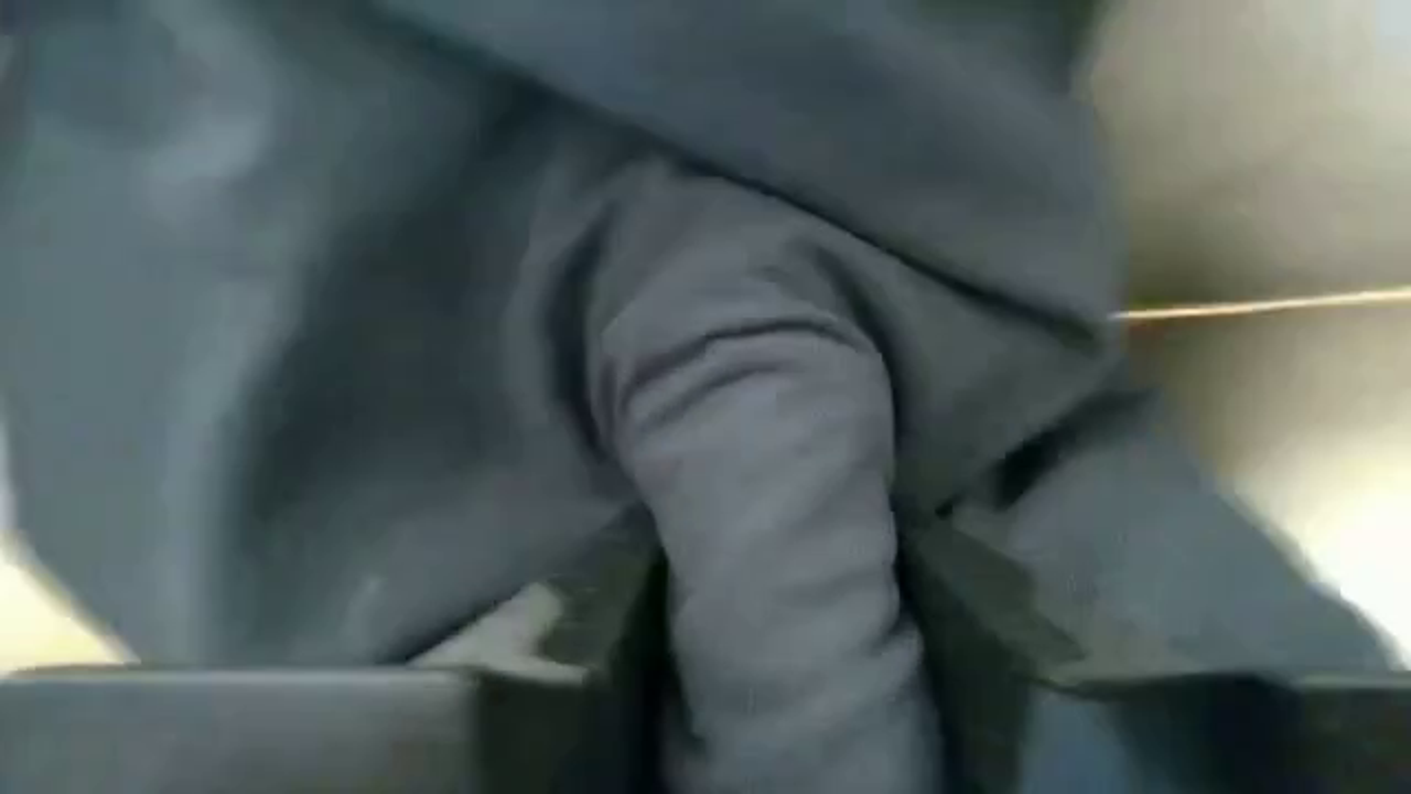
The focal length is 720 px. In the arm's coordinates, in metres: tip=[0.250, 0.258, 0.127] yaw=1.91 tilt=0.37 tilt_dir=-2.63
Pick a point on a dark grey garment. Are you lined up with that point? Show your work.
Dark grey garment: at (761, 598)
Where the gripper would land: (776, 528)
Error right in the image ≈ -0.003 m
Error up in the image ≈ -0.002 m
Image right, in the arm's axes = (cos(yaw), sin(yaw)) = (cos(1.91), sin(1.91)) = (-0.333, 0.943)
Image up, in the arm's axes = (-sin(yaw), cos(yaw)) = (-0.943, -0.333)
Move = error right × image right + error up × image up = -0.003 × (-0.333, 0.943) + (-0.002) × (-0.943, -0.333) = (0.003, -0.002) m
Goal = tip + move = (0.250, 0.258) + (0.003, -0.002) = (0.253, 0.256) m
Distance to move = √(0.003² + (-0.002)²) = 0.004 m
Lined up (within 0.02 m)? 0.004 < 0.02, so yes
